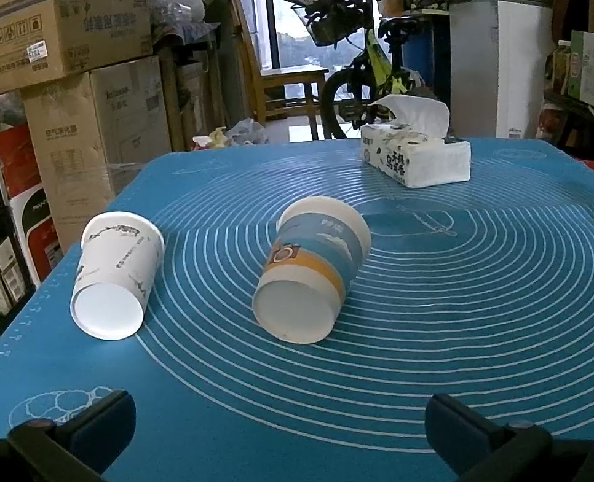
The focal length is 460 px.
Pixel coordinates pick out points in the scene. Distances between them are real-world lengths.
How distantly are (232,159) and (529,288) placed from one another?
1.636ft

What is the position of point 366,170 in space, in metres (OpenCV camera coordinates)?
(0.092, -0.095, 0.605)

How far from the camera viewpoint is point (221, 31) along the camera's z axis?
2181mm

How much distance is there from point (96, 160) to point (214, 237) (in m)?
0.838

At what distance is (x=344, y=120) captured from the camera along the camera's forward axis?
6.788 ft

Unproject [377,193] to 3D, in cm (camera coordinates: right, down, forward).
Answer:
(9.4, -5.6, 52.8)

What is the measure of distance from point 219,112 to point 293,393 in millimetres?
2139

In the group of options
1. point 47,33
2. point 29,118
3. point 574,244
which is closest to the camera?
point 574,244

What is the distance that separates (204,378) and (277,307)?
63 mm

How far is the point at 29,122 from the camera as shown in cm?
109.0

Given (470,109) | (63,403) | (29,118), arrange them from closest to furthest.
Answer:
1. (63,403)
2. (29,118)
3. (470,109)

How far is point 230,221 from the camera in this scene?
1.596 feet

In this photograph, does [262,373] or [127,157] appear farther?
[127,157]

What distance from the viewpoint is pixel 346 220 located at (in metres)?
0.319

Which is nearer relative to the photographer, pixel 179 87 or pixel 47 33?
pixel 47 33

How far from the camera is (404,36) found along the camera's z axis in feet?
4.014

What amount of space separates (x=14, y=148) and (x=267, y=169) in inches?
35.14

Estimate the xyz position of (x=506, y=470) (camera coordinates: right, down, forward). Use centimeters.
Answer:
(3.9, 4.1, 7.1)

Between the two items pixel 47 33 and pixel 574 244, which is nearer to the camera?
pixel 574 244

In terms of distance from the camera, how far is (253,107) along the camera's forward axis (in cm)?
228.7

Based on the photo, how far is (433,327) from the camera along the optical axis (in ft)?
0.972

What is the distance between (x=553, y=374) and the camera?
24.2 centimetres

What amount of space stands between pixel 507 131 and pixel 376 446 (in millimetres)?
1718
